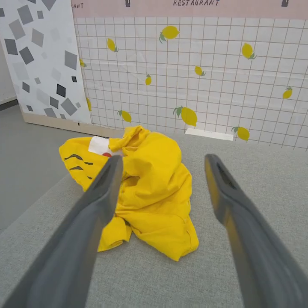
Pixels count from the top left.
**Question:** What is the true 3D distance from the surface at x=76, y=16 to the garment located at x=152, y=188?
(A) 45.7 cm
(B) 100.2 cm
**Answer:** B

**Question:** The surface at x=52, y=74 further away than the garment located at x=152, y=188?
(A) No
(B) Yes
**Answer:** B

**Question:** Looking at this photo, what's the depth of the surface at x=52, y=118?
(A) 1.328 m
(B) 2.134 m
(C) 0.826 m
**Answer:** A

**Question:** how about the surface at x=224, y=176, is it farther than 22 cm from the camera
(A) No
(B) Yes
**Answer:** A

